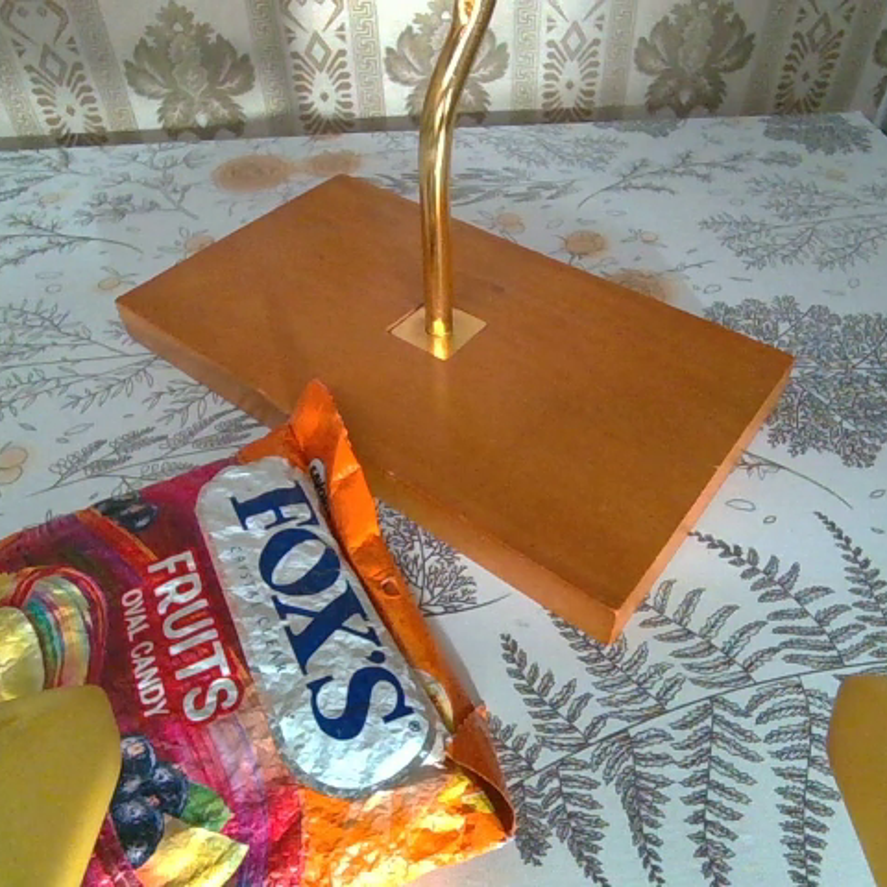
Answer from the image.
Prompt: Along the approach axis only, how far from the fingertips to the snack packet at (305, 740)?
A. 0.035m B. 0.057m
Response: A

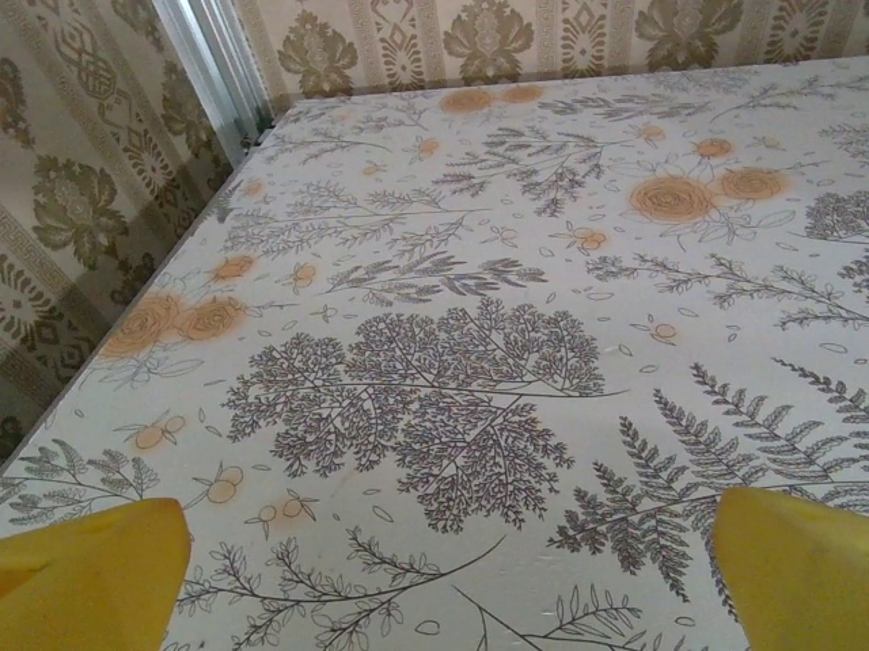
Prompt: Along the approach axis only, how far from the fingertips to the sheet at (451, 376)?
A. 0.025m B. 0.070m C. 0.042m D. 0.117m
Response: D

